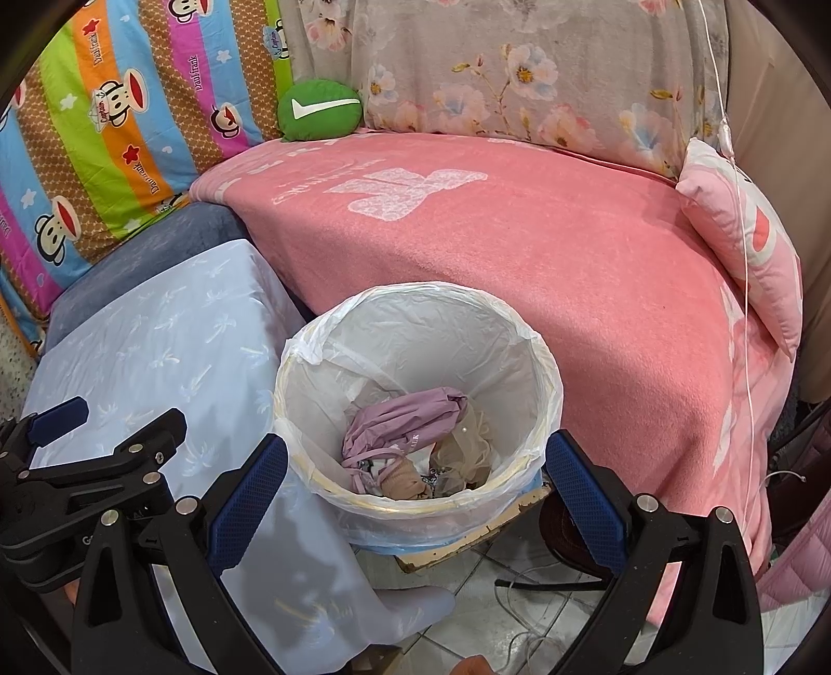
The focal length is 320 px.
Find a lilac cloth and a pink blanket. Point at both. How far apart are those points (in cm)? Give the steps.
Lilac cloth: pixel (396, 427), depth ≈ 37.5 cm
Pink blanket: pixel (595, 252), depth ≈ 34.6 cm
Offset across the image ≈ 32.8 cm
Depth offset = 37.5 - 34.6 = 2.9 cm
Distance = √(offset across the image² + depth offset²) = √(32.8² + 2.9²) = 32.9 cm
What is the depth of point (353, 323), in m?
0.345
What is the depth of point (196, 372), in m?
0.301
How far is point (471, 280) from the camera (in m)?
0.337
